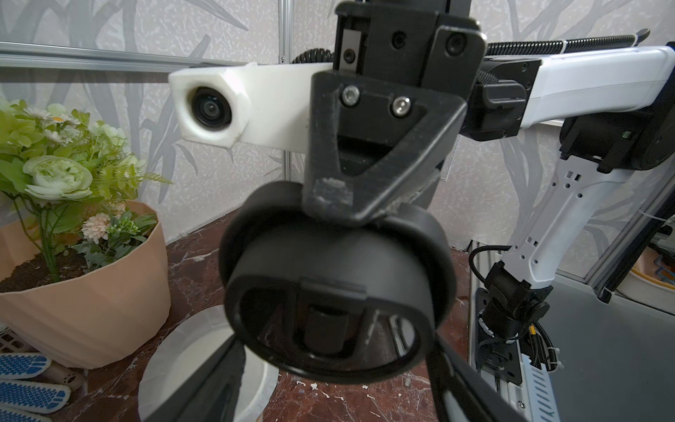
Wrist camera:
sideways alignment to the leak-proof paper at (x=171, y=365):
Left 6.0 inches.
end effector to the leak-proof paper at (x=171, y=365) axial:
2.9 inches.
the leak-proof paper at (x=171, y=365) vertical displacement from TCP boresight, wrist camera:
Down 5.2 inches.
